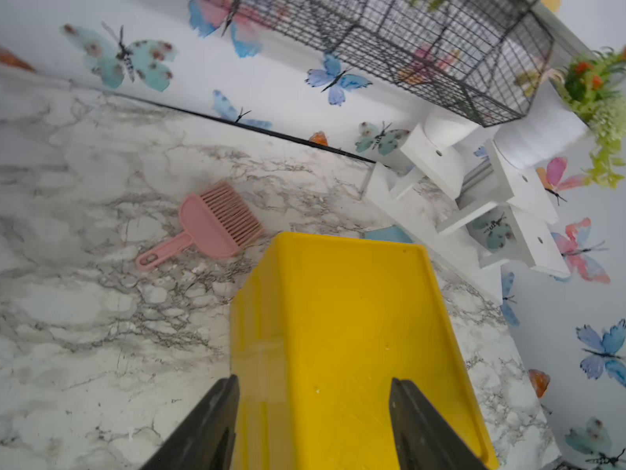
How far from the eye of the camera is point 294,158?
1.966ft

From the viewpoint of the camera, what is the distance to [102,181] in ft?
1.285

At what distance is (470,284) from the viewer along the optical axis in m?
0.690

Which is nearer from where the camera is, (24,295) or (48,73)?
(24,295)

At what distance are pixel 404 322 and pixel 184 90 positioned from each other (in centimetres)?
53.0

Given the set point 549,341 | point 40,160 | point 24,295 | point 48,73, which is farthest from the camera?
point 549,341

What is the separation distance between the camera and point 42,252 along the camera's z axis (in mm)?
325

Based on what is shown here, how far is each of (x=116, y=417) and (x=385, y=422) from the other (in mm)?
296

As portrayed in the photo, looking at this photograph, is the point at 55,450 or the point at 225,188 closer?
the point at 55,450

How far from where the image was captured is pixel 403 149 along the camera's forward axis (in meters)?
0.531

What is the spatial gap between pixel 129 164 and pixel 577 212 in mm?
961

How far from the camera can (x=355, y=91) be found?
22.14 inches

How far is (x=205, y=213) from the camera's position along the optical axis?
1.430ft

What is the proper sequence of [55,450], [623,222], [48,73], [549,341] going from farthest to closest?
[549,341], [623,222], [48,73], [55,450]

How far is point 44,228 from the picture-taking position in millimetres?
336

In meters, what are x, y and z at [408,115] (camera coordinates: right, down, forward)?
(0.230, -0.269, 0.644)

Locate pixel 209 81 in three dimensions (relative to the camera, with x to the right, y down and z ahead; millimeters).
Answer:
(-192, -265, 493)

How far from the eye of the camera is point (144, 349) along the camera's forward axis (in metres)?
0.328

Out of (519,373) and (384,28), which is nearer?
(384,28)

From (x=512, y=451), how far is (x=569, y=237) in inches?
18.89

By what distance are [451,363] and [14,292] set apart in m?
0.479

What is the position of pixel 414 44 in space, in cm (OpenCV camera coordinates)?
(17.9, -31.4, 47.3)

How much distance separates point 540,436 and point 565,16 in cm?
78.8
